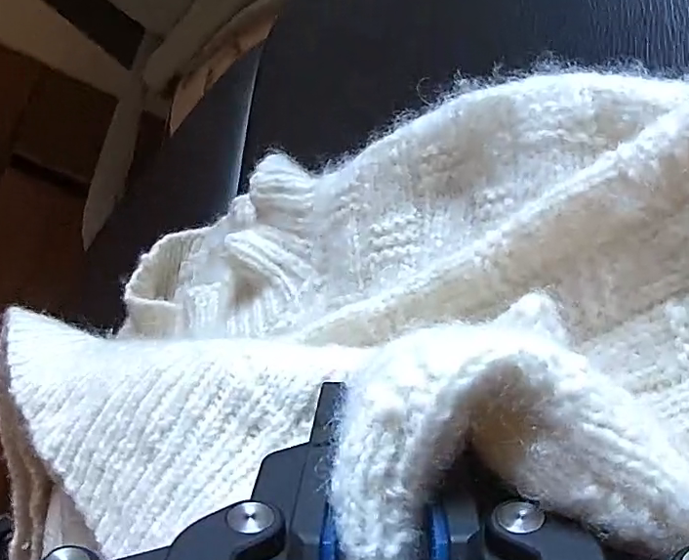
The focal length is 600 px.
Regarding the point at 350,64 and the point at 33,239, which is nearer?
the point at 350,64

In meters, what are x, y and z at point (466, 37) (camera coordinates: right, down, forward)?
(0.041, -0.083, 0.191)

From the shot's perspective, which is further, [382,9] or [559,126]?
[382,9]

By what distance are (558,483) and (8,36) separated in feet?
5.418

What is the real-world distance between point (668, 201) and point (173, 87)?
89.1cm

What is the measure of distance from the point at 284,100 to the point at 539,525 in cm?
27.1

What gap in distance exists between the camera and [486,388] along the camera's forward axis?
0.275ft

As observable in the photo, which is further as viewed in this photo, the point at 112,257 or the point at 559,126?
the point at 112,257

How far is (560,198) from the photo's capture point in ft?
0.361

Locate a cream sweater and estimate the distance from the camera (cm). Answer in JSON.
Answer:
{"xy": [629, 241], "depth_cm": 10.3}

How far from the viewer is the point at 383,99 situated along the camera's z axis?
0.731ft

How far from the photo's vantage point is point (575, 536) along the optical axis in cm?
7.3

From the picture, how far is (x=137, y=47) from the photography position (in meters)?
1.084

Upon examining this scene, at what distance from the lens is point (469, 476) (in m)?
0.090

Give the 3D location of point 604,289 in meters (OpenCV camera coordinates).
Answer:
(0.049, 0.002, 0.106)

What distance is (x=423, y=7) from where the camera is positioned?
0.222 metres

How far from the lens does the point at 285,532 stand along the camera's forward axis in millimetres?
79

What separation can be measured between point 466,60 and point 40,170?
135.3 centimetres
